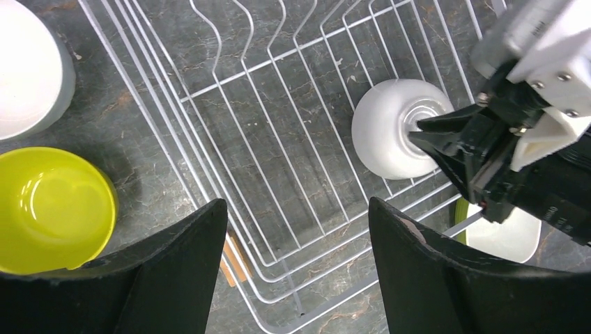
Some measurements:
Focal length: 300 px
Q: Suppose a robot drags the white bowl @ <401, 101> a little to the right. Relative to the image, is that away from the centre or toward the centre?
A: away from the centre
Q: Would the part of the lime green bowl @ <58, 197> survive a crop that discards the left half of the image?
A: no
